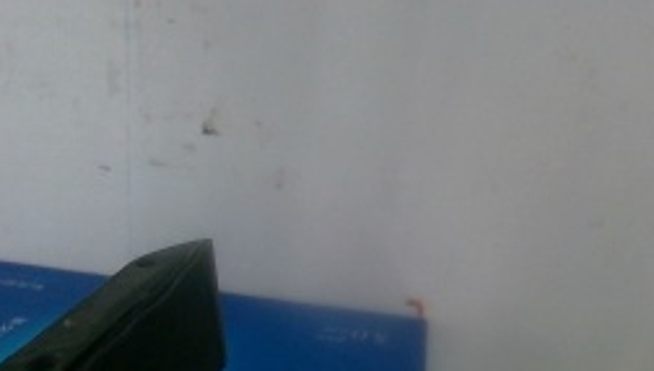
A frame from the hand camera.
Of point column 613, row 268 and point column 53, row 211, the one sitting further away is point column 53, row 211.
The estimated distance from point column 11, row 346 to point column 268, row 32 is 0.168 meters.
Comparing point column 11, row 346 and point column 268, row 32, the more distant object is point column 268, row 32.
